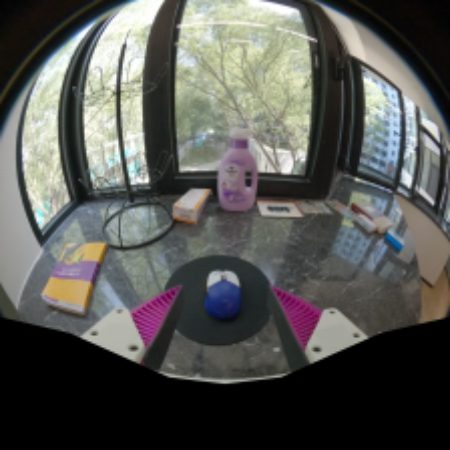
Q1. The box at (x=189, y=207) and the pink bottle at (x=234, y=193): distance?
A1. 150 millimetres.

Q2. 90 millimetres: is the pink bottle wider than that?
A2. Yes.

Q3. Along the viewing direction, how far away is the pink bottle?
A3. 558 millimetres.

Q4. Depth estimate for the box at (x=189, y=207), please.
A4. 506 millimetres.

